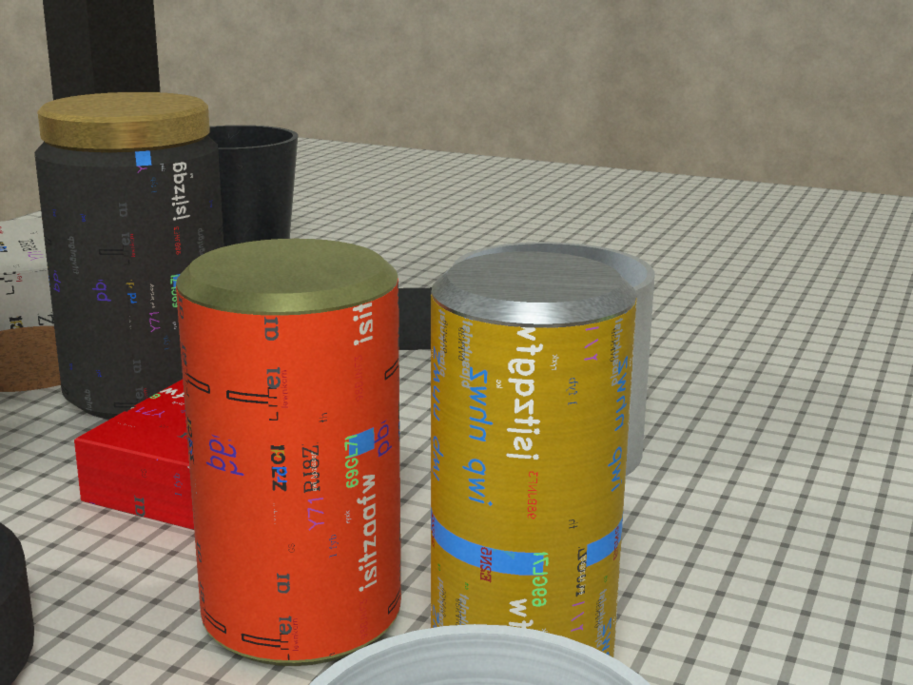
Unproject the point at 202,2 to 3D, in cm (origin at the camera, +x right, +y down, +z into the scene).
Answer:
(-66.3, -88.6, 312.6)

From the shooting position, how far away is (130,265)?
1.700 ft

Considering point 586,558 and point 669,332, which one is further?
point 669,332

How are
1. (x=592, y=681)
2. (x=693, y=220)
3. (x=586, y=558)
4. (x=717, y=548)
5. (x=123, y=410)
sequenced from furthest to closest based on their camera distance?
(x=693, y=220), (x=123, y=410), (x=717, y=548), (x=586, y=558), (x=592, y=681)

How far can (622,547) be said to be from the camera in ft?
1.461

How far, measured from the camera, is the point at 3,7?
3242 millimetres

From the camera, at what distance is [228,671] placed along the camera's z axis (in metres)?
0.372

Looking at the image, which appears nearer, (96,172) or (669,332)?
(96,172)

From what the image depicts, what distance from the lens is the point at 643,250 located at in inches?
32.50

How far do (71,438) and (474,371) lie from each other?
0.969ft

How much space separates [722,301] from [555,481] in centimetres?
44.6

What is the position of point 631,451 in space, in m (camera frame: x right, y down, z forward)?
(0.073, 0.045, 0.499)

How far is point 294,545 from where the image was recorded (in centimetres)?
35.5

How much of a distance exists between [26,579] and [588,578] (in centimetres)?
17.9

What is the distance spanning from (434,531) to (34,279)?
409mm

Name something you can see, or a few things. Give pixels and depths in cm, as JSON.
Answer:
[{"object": "can", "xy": [530, 442], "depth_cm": 29.7}]

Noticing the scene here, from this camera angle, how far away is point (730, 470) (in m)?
0.507

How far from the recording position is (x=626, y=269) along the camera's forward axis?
0.519 metres
